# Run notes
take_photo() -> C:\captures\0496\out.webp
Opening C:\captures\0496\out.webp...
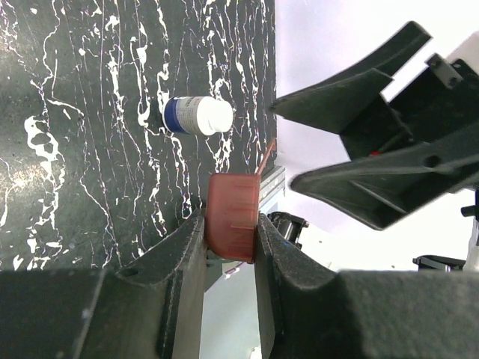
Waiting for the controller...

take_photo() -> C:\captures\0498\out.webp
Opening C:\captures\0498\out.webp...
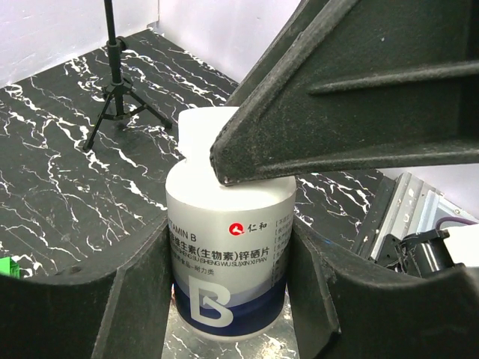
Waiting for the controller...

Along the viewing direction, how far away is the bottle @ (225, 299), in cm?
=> about 10.7 cm
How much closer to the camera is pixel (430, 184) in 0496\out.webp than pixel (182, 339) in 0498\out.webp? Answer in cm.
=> 19.9 cm
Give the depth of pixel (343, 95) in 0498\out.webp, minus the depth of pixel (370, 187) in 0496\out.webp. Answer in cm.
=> -11.3 cm
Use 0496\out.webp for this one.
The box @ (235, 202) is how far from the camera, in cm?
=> about 12.5 cm
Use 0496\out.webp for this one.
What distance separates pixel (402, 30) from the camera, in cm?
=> about 21.5 cm
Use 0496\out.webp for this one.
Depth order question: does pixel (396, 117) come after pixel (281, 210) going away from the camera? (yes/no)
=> no
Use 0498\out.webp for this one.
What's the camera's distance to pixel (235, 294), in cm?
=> about 10.6 cm
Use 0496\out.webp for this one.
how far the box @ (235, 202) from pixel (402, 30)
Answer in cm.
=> about 19.6 cm
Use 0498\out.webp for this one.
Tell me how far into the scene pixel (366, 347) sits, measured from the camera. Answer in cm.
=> about 6.0 cm
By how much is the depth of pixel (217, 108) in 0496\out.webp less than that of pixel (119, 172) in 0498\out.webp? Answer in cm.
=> 13.6 cm
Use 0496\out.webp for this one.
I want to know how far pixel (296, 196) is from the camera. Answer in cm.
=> about 85.4 cm
